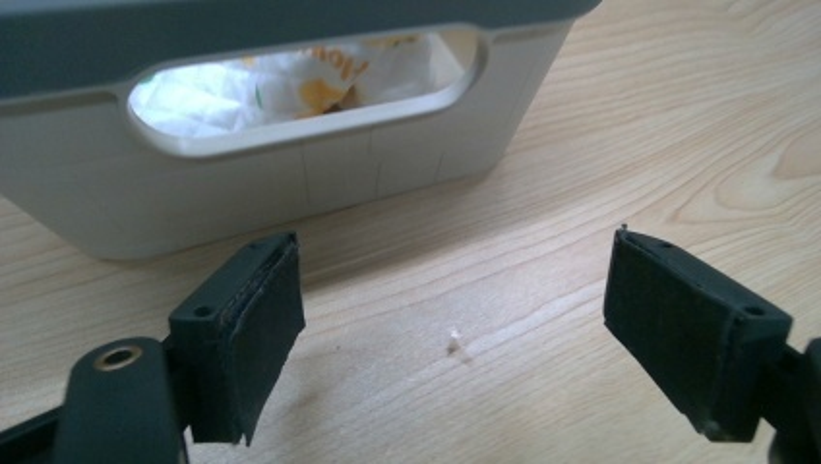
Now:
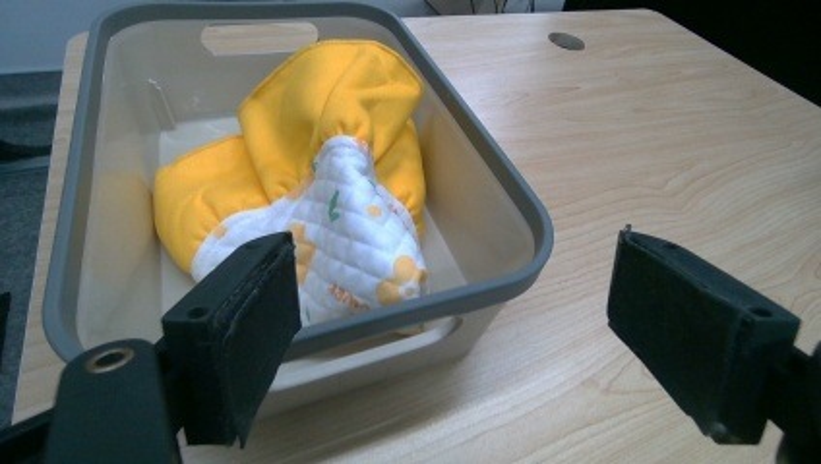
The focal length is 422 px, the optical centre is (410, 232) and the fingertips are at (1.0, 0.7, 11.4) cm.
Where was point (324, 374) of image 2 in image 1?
[281, 137]
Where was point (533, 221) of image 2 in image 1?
out of view
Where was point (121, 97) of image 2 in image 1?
out of view
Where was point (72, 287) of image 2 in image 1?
out of view
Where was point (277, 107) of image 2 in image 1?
out of view
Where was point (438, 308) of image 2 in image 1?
[452, 12]
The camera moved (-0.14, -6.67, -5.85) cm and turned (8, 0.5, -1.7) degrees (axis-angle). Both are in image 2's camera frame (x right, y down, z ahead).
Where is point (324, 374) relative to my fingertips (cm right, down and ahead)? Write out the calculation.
Match in image 1: (281, 137)
Lens distortion: small
Without the rotation = (281, 137) rotated by (-8, -0.5, 1.7) degrees = (282, 193)
Shift in y = 193 - 374 = -181 px
Pixels from centre = 193 - 232 = -39 px
Depth = (focal length * move down - pixels from centre * move ahead) / shift = (422 * (-6.67) - (-39) * (-5.85)) / (-181) = (-2814.74 - 228.15) / (-181) = -3042.89 / (-181) = 16.8 cm
Right of the camera = (x - centre x) * depth / focal length = (324 - 410) * 16.8 / 422 = -3.4 cm
Down from the camera = (y - centre y) * depth / focal length = (374 - 232) * 16.8 / 422 = 5.7 cm
From the fingertips = (right, down, depth) - fingertips = (-3.4, 5.7, 16.8) - (1.0, 0.7, 11.4) = (-4.4, 5.0, 5.4) cm
Would the fingertips close on that exact spot? no
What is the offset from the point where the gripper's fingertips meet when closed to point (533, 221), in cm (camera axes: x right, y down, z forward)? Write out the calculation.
Match in image 1: out of view, so can't triangulate
Estimated depth ≈ 19.6 cm
Right of the camera = (x - centre x) * depth / focal length = (533 - 410) * 19.6 / 422 = 5.7 cm
Down from the camera = (y - centre y) * depth / focal length = (221 - 232) * 19.6 / 422 = -0.5 cm
From the fingertips = (right, down, depth) - fingertips = (5.7, -0.5, 19.6) - (1.0, 0.7, 11.4) = (4.7, -1.2, 8.2) cm
Would the fingertips close on that exact spot? no
